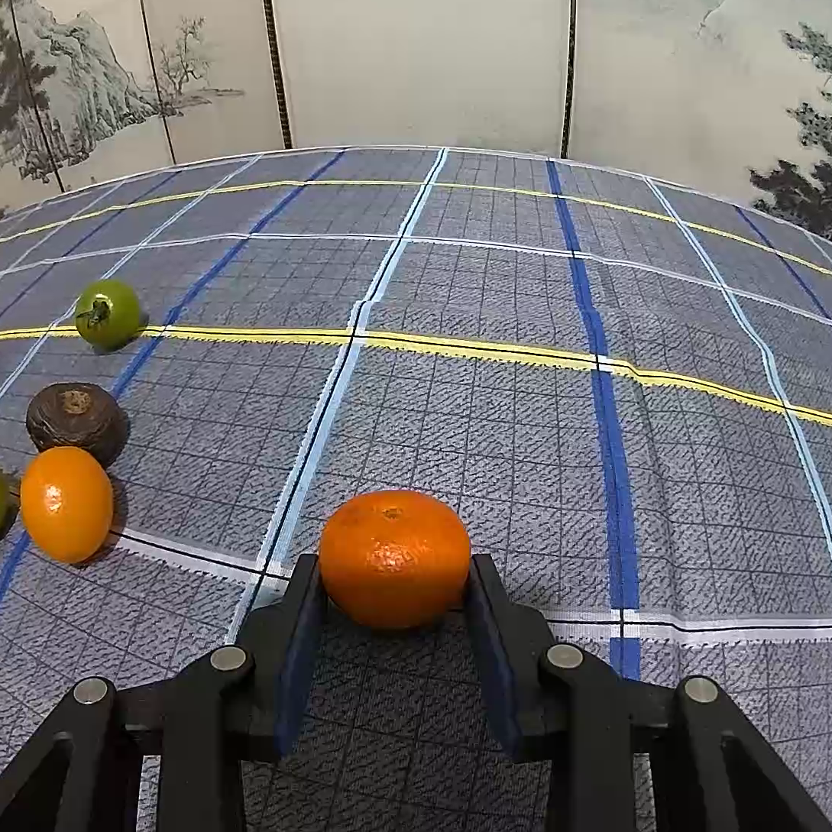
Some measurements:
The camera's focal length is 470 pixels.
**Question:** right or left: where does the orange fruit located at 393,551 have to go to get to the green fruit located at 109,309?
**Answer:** left

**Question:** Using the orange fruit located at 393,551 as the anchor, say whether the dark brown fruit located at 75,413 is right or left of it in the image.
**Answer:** left

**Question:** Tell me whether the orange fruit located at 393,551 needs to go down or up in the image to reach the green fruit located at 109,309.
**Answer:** up

